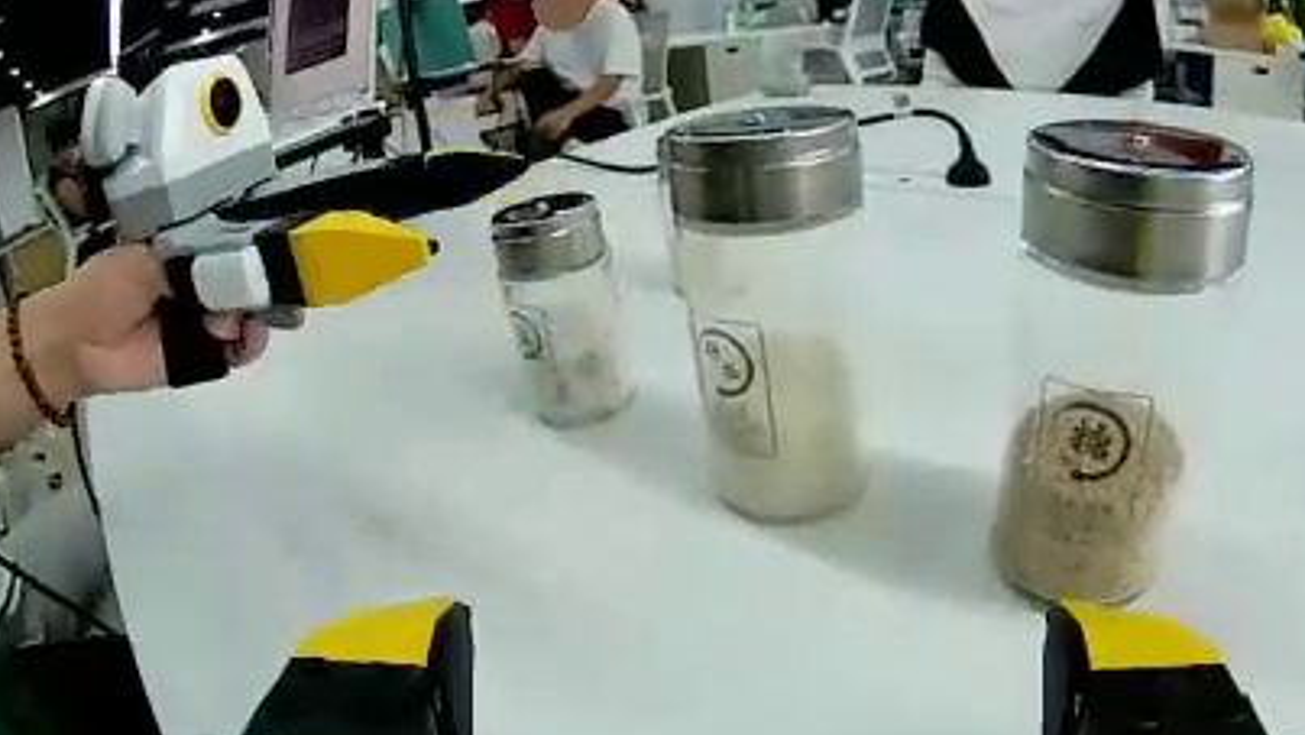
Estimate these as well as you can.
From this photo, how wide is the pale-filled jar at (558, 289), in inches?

1.7 inches

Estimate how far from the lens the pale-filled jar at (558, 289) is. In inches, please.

9.8 inches

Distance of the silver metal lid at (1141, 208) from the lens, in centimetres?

11.3 centimetres

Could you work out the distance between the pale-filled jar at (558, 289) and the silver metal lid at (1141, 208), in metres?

0.200 metres

